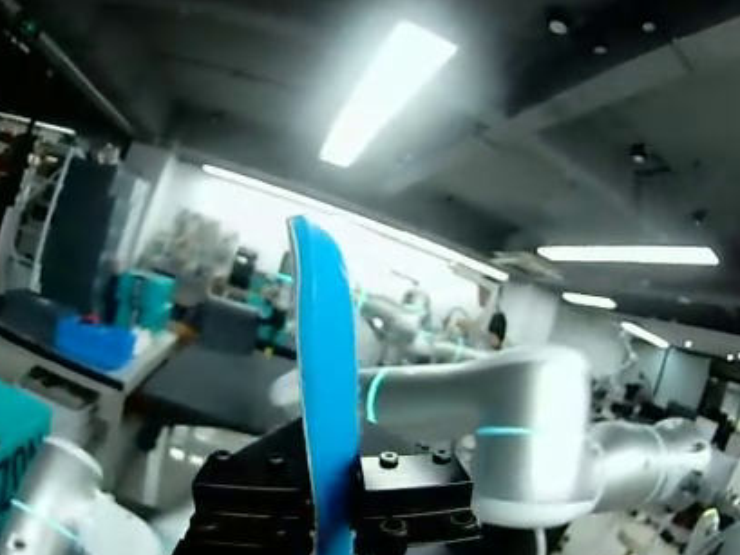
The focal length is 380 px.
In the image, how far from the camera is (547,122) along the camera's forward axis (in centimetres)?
259.2

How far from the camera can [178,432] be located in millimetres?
1125

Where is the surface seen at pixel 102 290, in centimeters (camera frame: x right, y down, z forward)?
(-137.8, 5.8, 162.8)

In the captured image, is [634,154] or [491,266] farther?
[491,266]

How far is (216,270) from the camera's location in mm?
6260

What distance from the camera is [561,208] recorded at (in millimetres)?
4829

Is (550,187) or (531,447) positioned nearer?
(531,447)

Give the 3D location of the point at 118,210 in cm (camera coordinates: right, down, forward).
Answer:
(-124.1, -34.5, 158.6)

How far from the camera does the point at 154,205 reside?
19.621ft

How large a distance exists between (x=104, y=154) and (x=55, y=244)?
14.132ft

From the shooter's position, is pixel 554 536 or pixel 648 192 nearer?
pixel 554 536

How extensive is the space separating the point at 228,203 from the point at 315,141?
190.7 centimetres

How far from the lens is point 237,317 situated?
7.319 feet

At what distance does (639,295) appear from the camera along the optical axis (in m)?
5.743

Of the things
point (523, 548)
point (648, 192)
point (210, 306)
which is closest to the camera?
point (523, 548)

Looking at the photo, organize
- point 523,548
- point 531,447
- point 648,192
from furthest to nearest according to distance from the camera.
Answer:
point 648,192
point 523,548
point 531,447

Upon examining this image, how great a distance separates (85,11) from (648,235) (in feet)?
21.713

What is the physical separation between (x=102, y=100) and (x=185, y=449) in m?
5.459

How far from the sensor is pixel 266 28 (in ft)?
8.181

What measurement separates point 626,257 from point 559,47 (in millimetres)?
2365

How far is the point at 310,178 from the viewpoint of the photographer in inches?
245.98

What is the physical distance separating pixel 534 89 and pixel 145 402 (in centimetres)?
308.9

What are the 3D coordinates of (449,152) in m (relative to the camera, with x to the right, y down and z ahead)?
(0.884, -1.360, 3.972)
